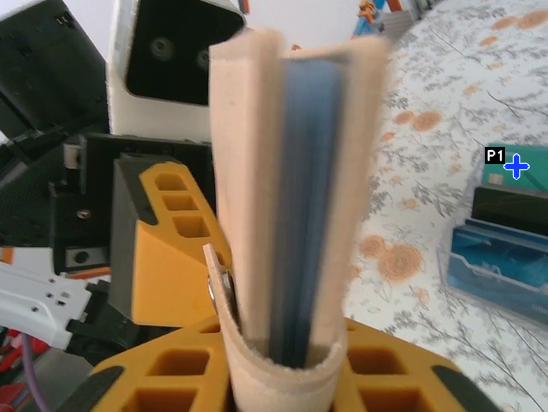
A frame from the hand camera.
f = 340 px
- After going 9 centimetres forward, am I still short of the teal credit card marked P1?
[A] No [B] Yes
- B
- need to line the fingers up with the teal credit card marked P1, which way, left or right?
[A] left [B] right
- B
